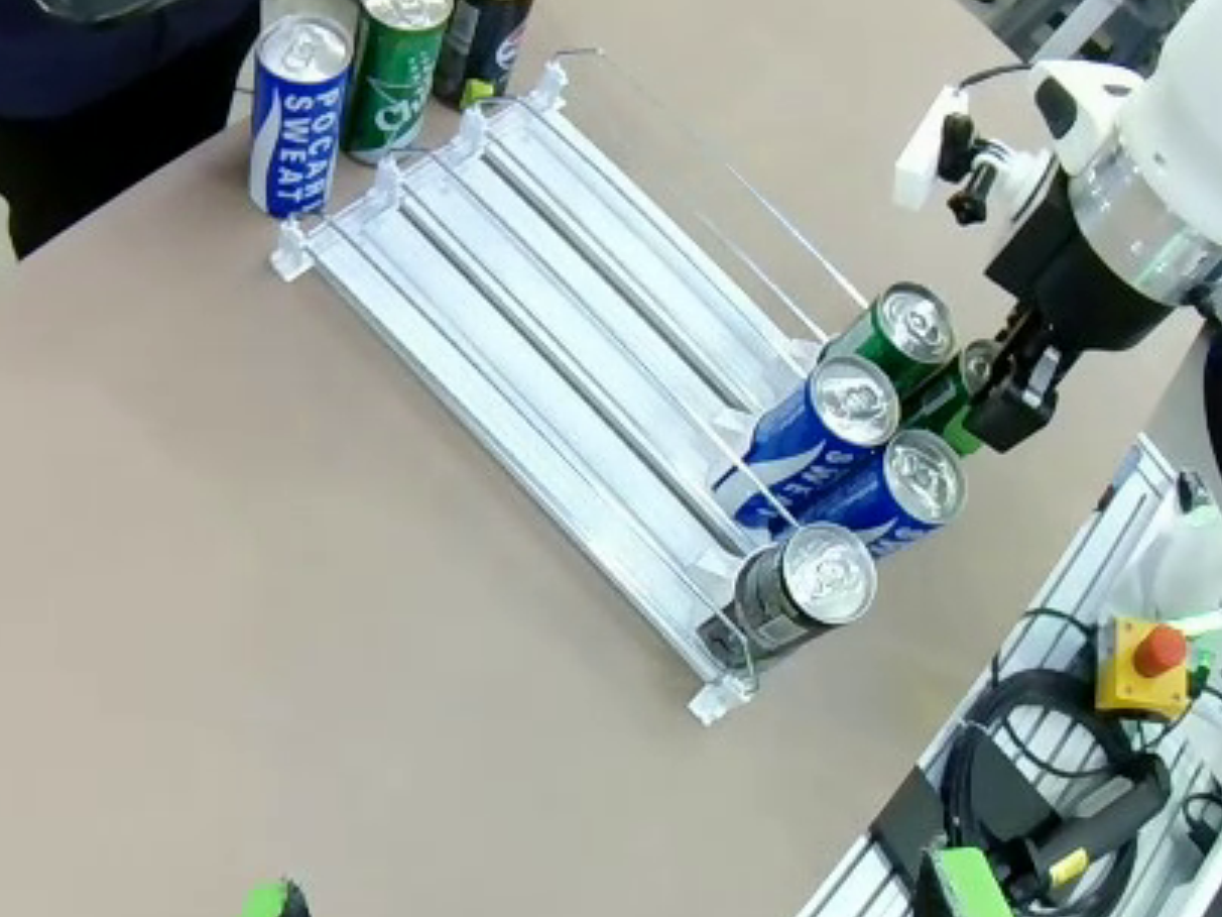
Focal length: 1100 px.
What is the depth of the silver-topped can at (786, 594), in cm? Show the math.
Real size ≈ 5.0 cm
Edge pixels: (766, 547), (805, 639)
Size in pixels = sqrt((805 - 766)^2 + (639 - 547)^2) = 100 px
Depth = focal length * real size / size in pixels = 1100 * 5.0 / 100 = 55.0 cm
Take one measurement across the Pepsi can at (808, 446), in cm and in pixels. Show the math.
Real size ≈ 5.0 cm
Edge pixels: (774, 409), (838, 478)
Size in pixels = sqrt((838 - 774)^2 + (478 - 409)^2) = 94 px
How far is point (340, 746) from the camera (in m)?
0.569
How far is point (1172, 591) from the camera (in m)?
0.882
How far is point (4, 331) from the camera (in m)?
0.581
